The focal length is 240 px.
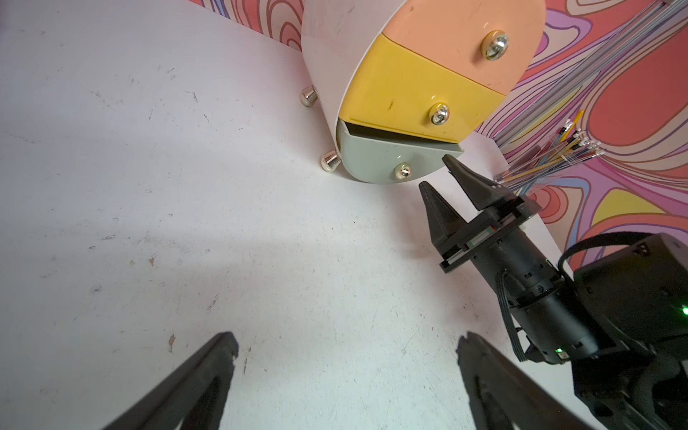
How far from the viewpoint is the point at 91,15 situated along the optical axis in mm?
283

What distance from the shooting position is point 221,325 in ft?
0.647

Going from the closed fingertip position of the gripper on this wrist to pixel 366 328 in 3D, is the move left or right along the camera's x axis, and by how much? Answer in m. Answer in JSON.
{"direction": "right", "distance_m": 0.022}

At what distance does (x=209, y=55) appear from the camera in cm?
34.4

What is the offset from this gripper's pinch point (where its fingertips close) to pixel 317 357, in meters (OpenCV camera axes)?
(-0.026, 0.074, 0.124)

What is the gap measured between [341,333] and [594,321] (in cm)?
21.5

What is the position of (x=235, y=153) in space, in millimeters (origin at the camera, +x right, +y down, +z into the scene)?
(-130, -64, 285)

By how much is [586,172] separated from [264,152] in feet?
2.653

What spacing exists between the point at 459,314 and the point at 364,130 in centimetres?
26.0

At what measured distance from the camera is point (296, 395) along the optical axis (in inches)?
7.78

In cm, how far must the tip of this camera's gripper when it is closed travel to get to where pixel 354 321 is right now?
16.8

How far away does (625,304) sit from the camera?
17.1cm

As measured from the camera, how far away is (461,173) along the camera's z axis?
259mm

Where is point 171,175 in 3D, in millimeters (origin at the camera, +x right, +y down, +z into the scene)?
(-171, -32, 236)

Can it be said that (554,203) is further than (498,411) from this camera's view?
Yes

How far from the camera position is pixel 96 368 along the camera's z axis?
0.155 m

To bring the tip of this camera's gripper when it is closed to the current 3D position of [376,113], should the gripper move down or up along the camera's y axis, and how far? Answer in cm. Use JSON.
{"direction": "up", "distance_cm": 14.2}

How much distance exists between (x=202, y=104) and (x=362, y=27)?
215 mm

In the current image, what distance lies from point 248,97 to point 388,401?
0.383 meters

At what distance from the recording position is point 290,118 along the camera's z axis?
0.361 metres

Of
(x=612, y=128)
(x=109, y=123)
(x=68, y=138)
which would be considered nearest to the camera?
(x=68, y=138)

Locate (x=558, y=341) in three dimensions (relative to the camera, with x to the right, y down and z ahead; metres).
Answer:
(0.180, 0.104, 0.204)

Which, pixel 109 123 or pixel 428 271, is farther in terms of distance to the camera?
pixel 428 271

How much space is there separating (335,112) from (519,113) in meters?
0.779

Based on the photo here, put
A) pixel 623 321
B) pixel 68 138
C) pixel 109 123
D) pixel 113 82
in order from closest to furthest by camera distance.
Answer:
pixel 623 321
pixel 68 138
pixel 109 123
pixel 113 82

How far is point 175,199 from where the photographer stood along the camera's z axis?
22.7cm

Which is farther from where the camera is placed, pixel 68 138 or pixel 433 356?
pixel 433 356
